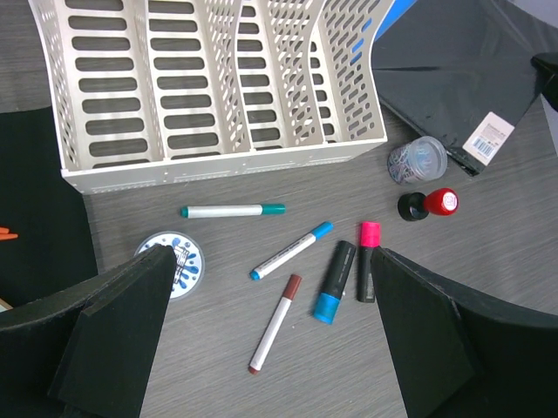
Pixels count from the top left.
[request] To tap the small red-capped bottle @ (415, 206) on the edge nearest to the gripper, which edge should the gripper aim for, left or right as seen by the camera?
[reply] Left.
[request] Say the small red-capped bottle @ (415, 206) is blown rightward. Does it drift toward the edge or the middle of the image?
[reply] The edge.
